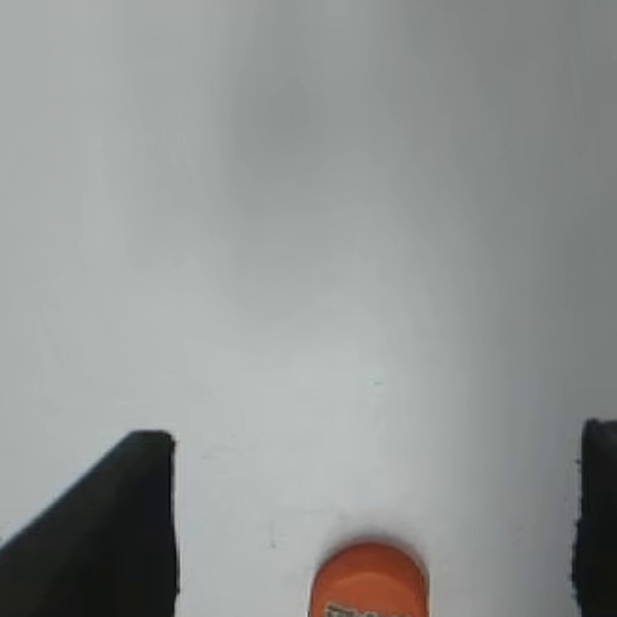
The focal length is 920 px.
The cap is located 10.5 cm from the end effector's fingertips.
